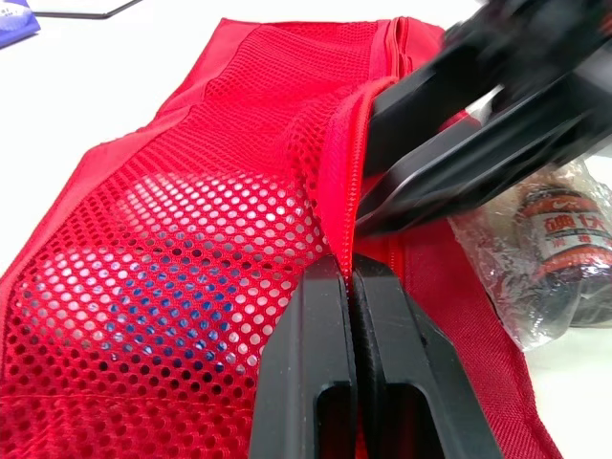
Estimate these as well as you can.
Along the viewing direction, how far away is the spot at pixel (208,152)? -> approx. 155 millimetres
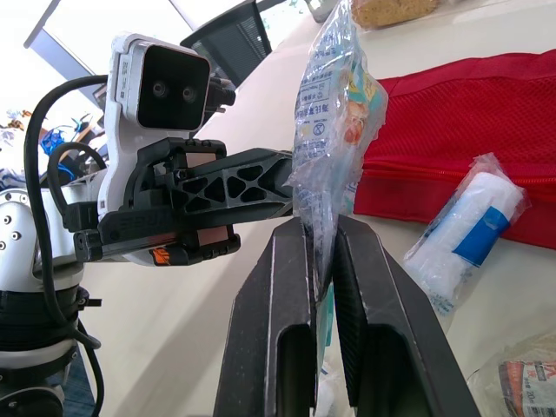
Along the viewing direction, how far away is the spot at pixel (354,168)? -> approx. 90 millimetres
